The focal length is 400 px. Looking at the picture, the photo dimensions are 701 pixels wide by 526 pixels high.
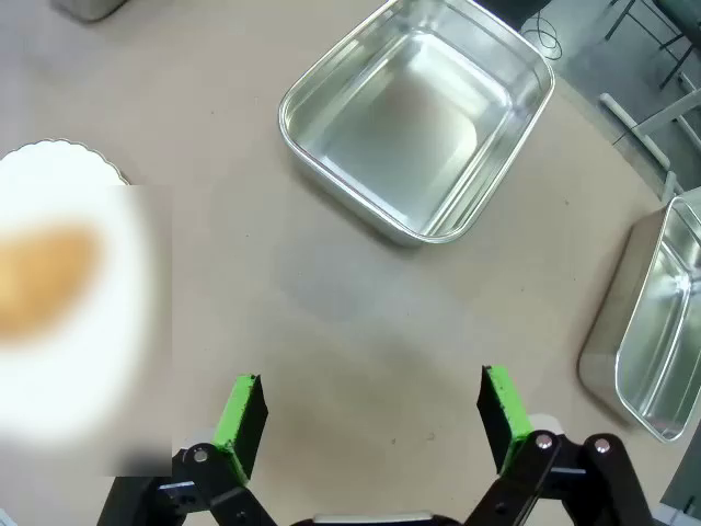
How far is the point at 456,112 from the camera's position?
0.28 metres

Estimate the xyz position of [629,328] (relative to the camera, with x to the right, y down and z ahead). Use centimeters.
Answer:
(18.9, 3.9, 22.2)

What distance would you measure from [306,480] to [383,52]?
0.31 metres

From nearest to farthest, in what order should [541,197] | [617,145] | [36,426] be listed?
[36,426], [541,197], [617,145]

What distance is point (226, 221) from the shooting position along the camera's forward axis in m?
0.25

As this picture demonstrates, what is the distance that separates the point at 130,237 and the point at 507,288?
258 mm

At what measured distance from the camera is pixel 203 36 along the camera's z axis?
264 mm

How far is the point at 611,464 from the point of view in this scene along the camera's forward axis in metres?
0.08

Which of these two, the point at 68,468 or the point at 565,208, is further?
the point at 565,208

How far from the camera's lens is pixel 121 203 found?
0.23 metres

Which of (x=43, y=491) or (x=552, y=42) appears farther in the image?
(x=552, y=42)

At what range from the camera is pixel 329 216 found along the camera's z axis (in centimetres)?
25.9

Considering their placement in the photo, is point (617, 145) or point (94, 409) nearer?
point (94, 409)

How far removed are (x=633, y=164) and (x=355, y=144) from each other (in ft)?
5.57

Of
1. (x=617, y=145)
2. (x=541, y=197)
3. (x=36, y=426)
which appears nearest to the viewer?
(x=36, y=426)

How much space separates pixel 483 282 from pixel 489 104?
142mm

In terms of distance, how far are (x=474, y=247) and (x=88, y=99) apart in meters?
0.32

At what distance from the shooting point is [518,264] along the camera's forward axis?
0.892 ft

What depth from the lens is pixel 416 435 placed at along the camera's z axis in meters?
0.25

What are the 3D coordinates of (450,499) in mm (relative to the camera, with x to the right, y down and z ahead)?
(71, 162, 243)

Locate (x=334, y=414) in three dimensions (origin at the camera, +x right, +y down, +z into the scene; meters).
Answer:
(-0.011, 0.092, 0.242)

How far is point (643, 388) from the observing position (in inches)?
10.82

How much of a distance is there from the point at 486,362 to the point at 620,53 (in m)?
2.10
